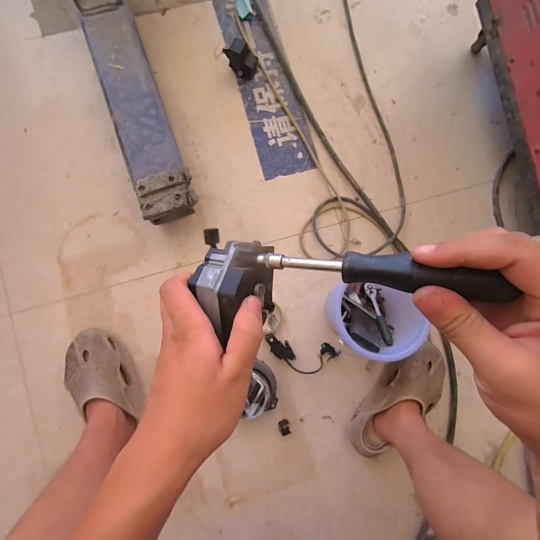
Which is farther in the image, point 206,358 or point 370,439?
point 370,439

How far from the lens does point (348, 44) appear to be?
32.00 inches

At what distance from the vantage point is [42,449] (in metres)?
0.647

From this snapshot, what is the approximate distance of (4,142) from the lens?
0.707 meters

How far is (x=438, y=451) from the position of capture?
0.447m

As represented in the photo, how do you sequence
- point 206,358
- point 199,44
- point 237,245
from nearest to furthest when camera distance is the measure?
point 206,358 < point 237,245 < point 199,44

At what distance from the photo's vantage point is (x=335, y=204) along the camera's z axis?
75.8cm

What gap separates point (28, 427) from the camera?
66.0 cm

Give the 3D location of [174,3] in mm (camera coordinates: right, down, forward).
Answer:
(-250, -699, 785)

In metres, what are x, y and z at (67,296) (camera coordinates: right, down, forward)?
(-0.467, 0.061, 0.689)

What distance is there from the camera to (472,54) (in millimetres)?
853

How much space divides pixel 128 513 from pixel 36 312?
2.257 ft

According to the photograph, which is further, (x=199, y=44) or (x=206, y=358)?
(x=199, y=44)

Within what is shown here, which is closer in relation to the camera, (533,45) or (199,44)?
(533,45)

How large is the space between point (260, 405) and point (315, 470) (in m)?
0.226

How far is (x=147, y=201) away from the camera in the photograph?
0.626 meters

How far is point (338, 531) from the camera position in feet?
2.281

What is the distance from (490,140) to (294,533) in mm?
1114

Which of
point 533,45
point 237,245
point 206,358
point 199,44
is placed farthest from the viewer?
point 199,44

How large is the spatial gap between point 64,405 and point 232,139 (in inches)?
29.12

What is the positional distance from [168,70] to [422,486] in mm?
993

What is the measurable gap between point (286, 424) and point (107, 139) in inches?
31.53

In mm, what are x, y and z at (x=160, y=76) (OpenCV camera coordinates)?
(-278, -489, 757)
